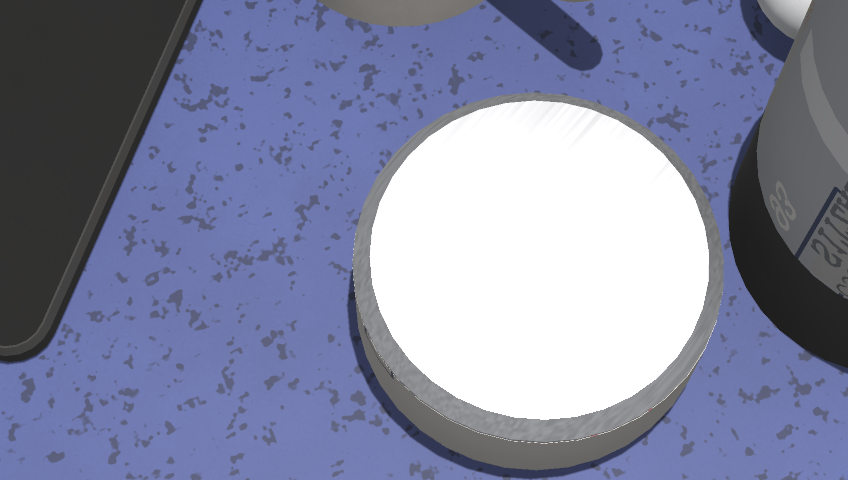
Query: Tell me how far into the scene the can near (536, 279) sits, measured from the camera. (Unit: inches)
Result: 15.8 inches
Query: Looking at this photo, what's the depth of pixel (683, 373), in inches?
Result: 15.7 inches
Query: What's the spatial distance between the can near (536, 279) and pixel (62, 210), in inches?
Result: 4.7 inches
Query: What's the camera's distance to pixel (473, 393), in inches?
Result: 15.5 inches
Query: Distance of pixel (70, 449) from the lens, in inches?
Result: 16.7 inches
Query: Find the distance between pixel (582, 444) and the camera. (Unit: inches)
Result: 15.7 inches
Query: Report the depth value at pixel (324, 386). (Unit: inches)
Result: 16.9 inches
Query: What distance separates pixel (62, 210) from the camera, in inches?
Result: 17.2 inches
